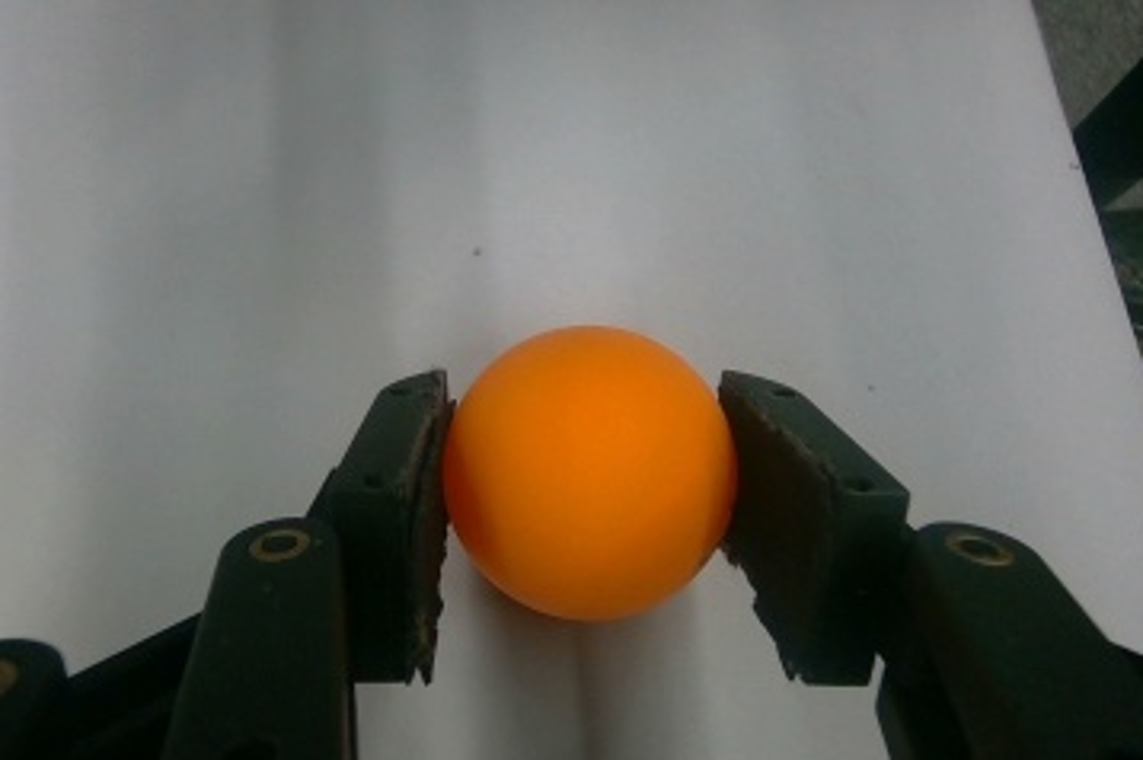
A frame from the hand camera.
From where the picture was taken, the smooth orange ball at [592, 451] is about 0.08 meters away.
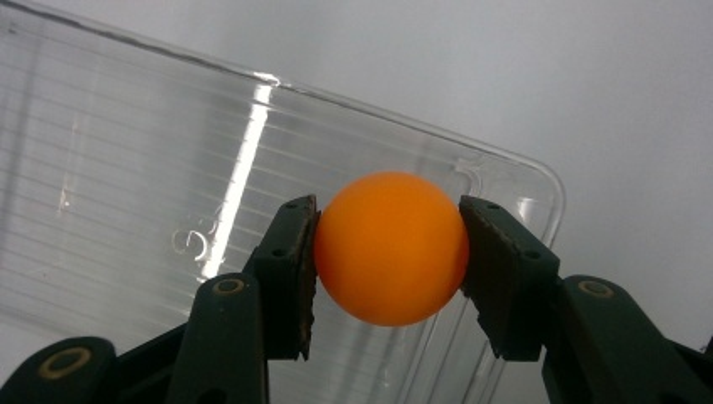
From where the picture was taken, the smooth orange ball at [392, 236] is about 0.08 meters away.
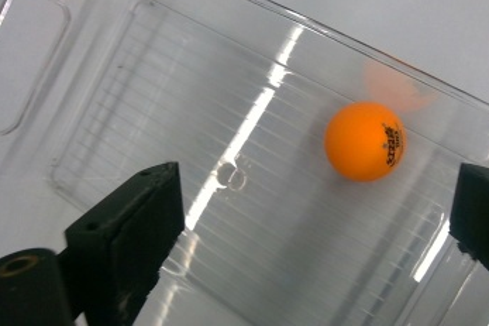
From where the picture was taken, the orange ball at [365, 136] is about 0.13 meters away.
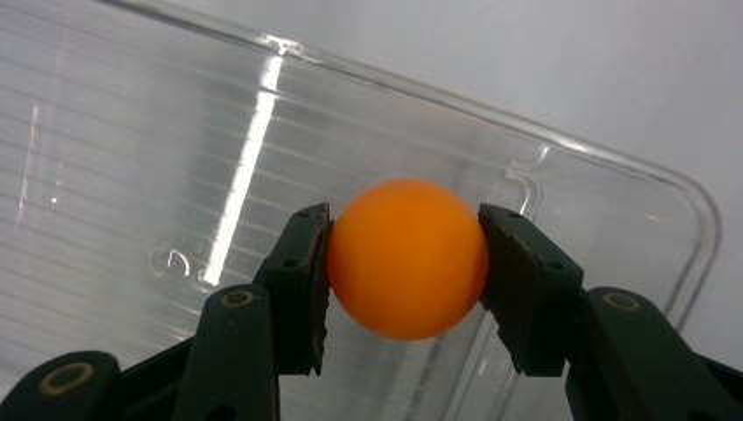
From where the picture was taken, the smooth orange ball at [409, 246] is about 0.08 meters away.
